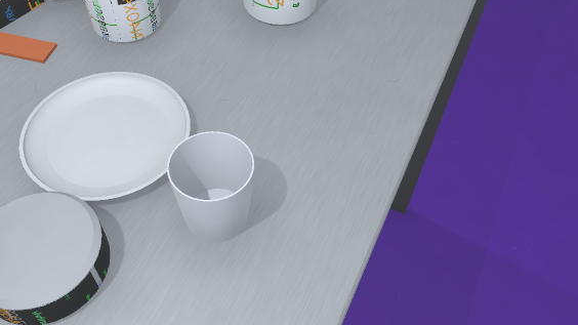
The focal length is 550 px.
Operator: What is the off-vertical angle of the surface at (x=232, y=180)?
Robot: 5 deg
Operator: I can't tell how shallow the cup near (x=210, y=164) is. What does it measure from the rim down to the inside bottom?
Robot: 6 cm
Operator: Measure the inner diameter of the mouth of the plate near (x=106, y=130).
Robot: 13 cm
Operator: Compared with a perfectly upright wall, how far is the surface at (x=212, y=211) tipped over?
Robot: 4 deg
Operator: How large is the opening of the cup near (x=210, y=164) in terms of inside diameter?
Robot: 5 cm
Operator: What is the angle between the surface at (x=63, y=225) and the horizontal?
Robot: 0 deg
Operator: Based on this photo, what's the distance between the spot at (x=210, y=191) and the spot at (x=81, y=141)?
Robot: 12 cm
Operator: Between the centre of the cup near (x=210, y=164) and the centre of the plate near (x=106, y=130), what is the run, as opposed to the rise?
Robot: 12 cm
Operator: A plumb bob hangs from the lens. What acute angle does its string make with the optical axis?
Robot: 37 deg
